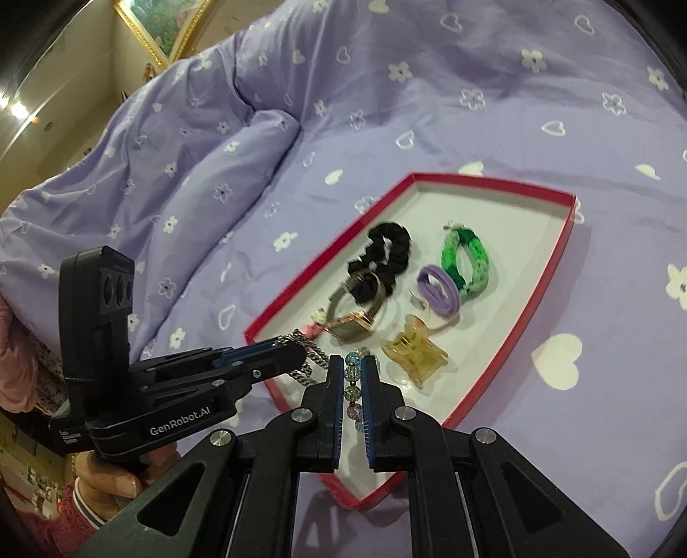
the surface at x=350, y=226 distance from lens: 29.3 cm
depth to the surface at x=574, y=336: 12.3 cm
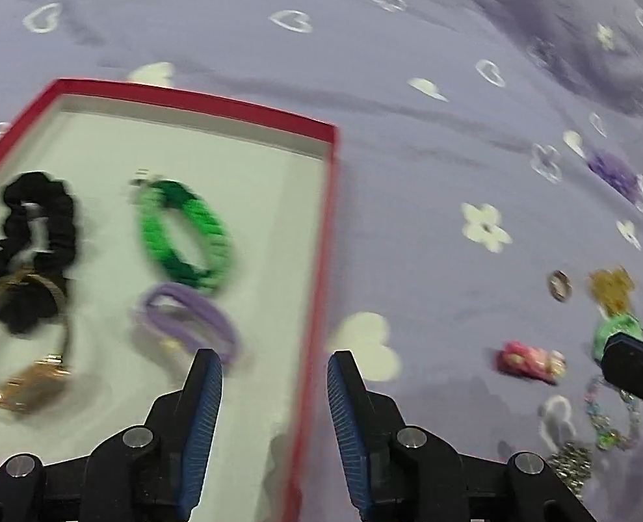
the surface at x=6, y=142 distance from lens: 18.9 cm
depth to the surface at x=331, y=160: 24.7 cm
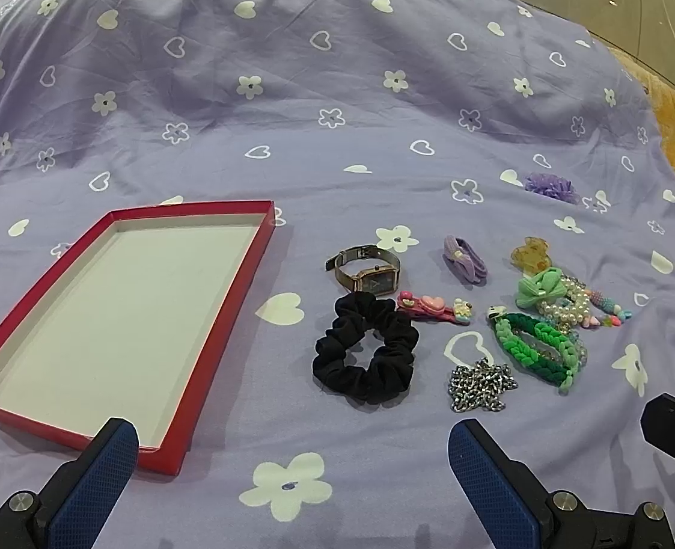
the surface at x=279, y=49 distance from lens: 53.8 cm
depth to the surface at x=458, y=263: 31.6 cm
